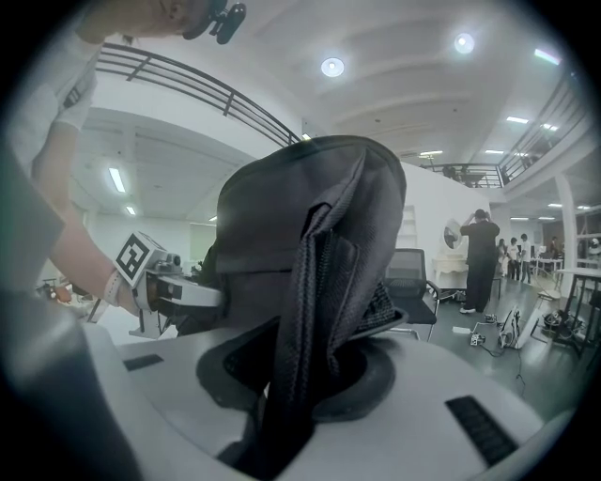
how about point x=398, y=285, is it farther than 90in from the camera Nope.
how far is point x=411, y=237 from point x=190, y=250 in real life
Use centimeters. Looks like 702.1cm.
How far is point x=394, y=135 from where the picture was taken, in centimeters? Its depth is about 441.6cm.
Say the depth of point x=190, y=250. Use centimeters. Point x=190, y=250 sits about 473.7cm away.
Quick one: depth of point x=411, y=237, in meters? It's 2.442m away.
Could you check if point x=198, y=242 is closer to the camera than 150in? Nope.
